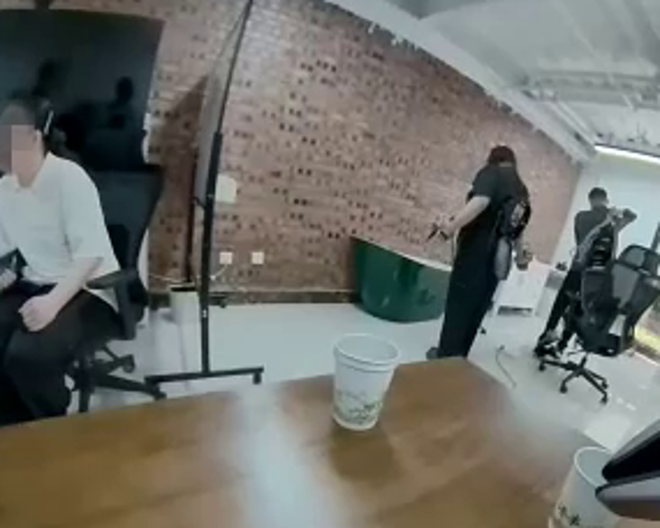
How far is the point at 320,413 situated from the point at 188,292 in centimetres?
224.5

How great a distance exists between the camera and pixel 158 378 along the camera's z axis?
1597mm

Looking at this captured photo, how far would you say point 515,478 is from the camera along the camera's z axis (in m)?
0.30

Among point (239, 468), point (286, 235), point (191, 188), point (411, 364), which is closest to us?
point (239, 468)

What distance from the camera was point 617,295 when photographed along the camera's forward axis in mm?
1887

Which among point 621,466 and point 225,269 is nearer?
point 621,466

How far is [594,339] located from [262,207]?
2.64 metres

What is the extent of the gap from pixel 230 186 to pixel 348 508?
4.921 feet

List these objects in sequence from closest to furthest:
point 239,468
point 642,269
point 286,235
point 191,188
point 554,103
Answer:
point 239,468
point 642,269
point 191,188
point 286,235
point 554,103

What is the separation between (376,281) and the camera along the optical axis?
299.4 cm

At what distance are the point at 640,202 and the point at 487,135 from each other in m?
2.59

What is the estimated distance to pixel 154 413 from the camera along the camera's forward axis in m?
0.38

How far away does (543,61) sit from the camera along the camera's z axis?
10.317 ft

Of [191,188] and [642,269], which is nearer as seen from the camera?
[642,269]

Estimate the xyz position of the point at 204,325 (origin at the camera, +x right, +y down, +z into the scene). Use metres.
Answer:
(-0.568, 0.252, 1.637)

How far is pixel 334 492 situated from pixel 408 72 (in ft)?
11.43

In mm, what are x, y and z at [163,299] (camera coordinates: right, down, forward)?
(-1214, 207, 2648)

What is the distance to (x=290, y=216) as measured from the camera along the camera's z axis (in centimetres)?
298.1

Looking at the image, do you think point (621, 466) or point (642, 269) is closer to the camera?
point (621, 466)

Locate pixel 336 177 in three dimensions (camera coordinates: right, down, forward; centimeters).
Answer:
(4.2, -71.2, 306.8)

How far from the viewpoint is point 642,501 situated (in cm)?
12.1

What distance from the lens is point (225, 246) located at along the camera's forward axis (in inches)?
110.38

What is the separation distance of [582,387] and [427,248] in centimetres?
208.2
